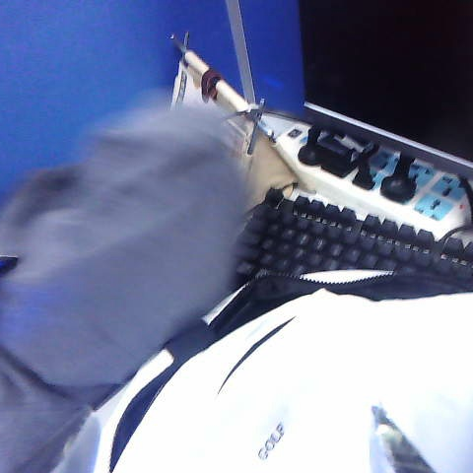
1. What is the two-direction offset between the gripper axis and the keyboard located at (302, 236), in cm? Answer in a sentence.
The in-plane displacement from the gripper axis to the keyboard located at (302, 236) amounts to 3.3 cm to the right and 17.7 cm down.
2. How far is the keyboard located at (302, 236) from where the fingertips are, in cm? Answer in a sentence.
Measured from the fingertips, the keyboard located at (302, 236) is 40.0 cm away.
